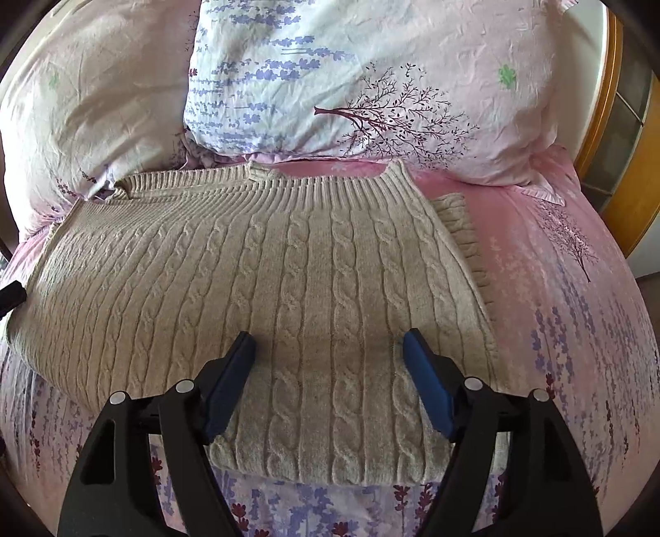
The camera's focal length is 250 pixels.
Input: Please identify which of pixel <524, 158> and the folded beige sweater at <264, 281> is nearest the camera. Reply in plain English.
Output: Between pixel <524, 158> and the folded beige sweater at <264, 281>, the one that comes first in depth is the folded beige sweater at <264, 281>.
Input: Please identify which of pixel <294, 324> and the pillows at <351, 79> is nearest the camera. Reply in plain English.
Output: Between pixel <294, 324> and the pillows at <351, 79>, the one that comes first in depth is pixel <294, 324>.
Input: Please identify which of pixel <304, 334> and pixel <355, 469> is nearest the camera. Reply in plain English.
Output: Between pixel <304, 334> and pixel <355, 469>, the one that comes first in depth is pixel <355, 469>.
